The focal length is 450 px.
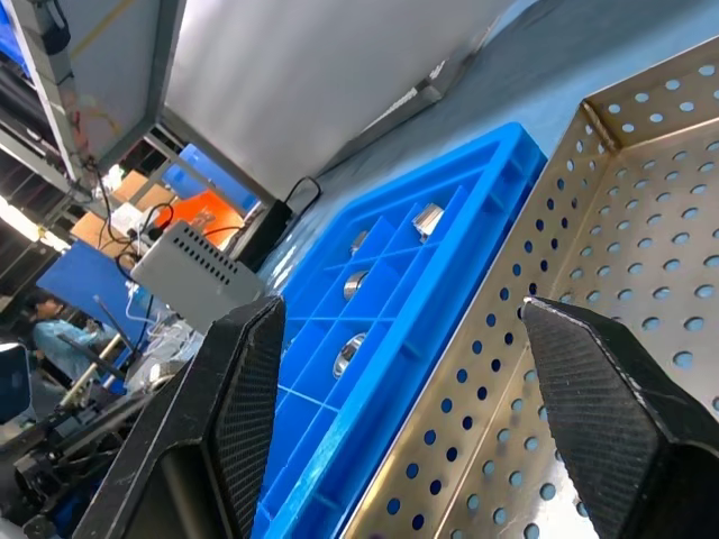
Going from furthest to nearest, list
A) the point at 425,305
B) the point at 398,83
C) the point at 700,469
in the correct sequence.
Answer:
the point at 398,83, the point at 425,305, the point at 700,469

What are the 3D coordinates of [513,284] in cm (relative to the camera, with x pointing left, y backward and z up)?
(-7.5, -21.2, -0.5)

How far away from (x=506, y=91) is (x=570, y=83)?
0.120 m

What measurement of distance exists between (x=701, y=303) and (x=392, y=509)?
5.42 inches

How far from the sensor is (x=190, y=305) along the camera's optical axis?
73.6cm

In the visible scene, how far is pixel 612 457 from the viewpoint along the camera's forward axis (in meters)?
0.069

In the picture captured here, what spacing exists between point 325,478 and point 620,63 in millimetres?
351

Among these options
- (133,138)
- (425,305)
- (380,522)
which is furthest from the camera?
(133,138)

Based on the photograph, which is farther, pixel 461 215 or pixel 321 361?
pixel 321 361

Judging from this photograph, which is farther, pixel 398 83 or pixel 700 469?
pixel 398 83

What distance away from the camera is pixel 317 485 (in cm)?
16.8

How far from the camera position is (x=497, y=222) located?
225 mm

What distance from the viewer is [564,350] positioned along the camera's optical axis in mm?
85

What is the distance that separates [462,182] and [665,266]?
138 millimetres

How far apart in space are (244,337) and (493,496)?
0.142 metres

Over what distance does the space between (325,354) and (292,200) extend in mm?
920

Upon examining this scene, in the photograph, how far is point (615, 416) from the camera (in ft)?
0.226

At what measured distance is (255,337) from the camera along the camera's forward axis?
78mm

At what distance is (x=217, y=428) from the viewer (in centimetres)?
6.1

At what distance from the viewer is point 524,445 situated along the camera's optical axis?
179 millimetres

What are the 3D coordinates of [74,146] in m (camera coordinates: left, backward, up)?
(0.550, -0.869, 0.251)

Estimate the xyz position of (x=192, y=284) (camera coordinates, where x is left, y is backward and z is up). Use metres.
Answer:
(0.255, -0.703, -0.017)

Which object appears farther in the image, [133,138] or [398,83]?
[133,138]
